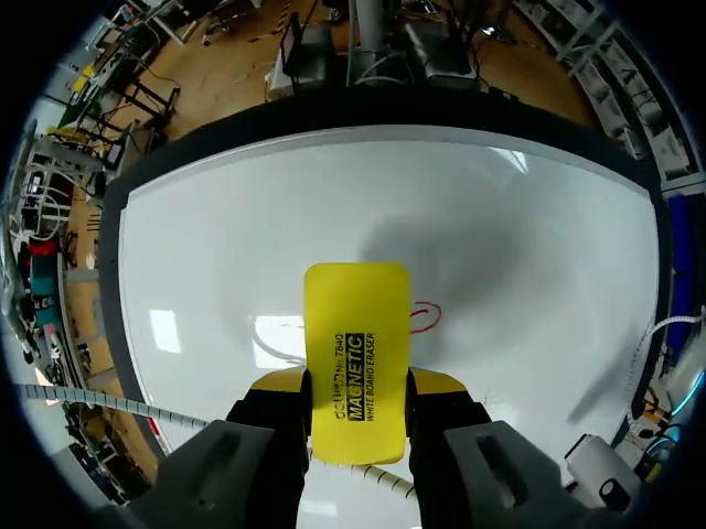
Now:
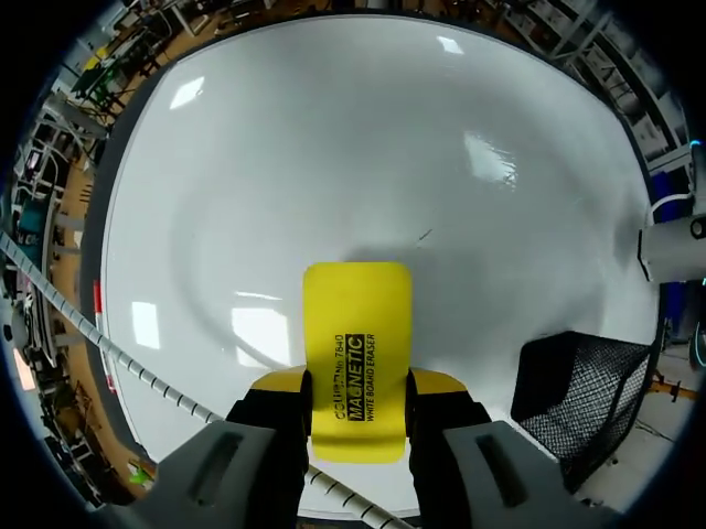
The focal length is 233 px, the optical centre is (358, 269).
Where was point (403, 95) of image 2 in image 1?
hidden
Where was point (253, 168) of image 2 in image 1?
hidden
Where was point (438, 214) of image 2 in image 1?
hidden
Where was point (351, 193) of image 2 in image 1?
hidden
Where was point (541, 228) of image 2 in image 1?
hidden
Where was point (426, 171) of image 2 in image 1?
hidden
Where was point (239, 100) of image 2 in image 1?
[210, 338]
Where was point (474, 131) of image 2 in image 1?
hidden
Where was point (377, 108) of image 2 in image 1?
hidden
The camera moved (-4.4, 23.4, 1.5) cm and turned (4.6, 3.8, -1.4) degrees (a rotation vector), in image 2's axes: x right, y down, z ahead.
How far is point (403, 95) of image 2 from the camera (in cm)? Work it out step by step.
Match in image 1: hidden, so can't triangulate
Depth: about 15.1 cm
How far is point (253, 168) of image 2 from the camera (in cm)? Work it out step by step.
Match in image 1: hidden, so can't triangulate
Depth: about 14.8 cm
